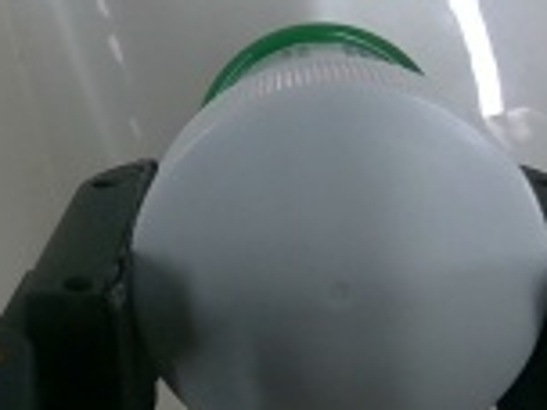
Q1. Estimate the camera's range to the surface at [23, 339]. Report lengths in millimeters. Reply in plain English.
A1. Depth: 72 mm.

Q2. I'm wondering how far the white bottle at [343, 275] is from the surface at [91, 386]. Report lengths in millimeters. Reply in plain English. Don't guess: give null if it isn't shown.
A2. Roughly 27 mm in a straight line.

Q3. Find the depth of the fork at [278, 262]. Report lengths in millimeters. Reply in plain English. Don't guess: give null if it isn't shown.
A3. null

